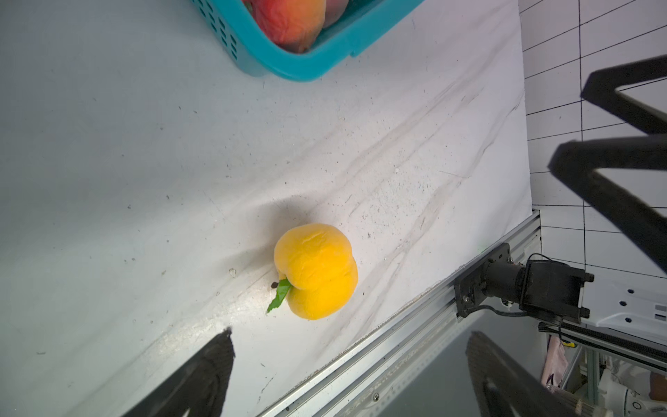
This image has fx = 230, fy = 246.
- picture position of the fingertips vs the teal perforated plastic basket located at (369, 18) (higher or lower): lower
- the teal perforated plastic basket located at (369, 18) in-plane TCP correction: 2 centimeters right, 12 centimeters up
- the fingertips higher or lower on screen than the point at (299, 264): lower
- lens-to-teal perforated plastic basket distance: 16 centimeters
